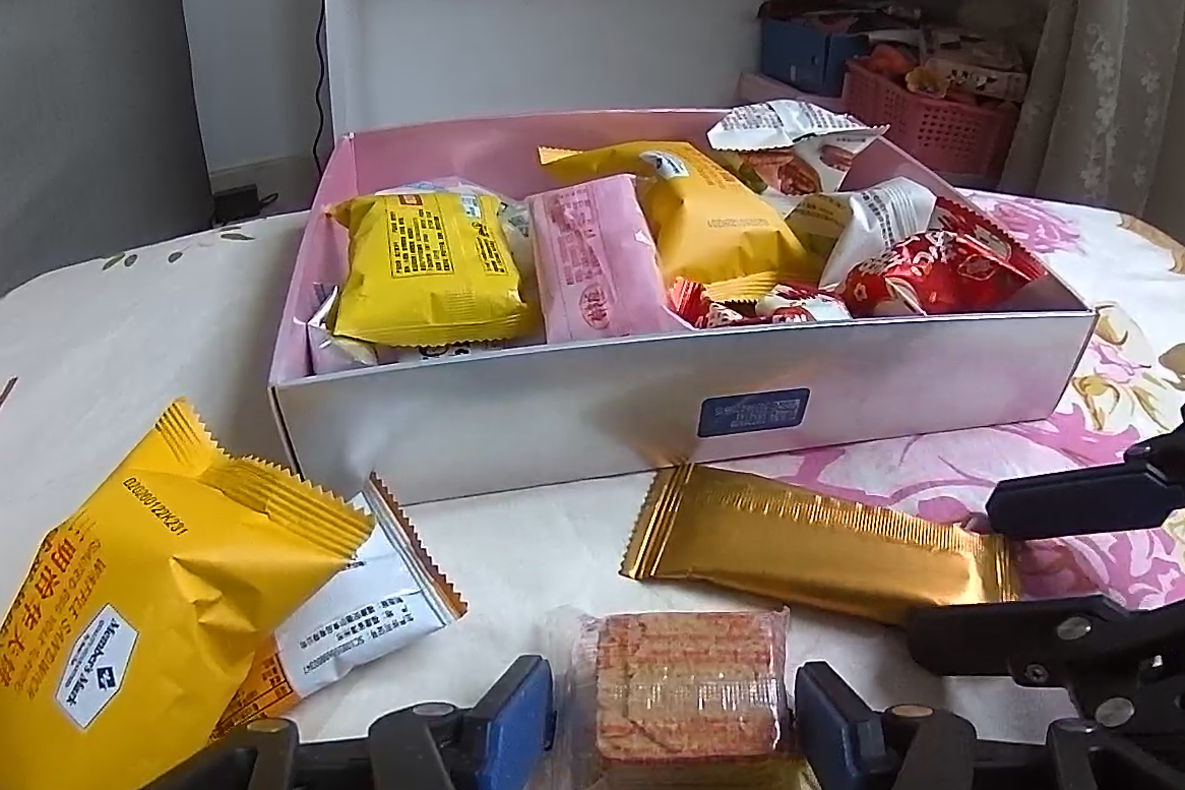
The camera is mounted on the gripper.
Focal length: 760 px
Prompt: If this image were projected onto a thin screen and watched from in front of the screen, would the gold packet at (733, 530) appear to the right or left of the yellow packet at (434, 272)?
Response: Right.

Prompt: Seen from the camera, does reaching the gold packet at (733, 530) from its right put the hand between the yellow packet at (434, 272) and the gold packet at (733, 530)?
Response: No.

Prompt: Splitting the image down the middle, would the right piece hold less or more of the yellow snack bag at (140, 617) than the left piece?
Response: Less.

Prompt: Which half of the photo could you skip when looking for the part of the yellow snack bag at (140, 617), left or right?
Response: Right.

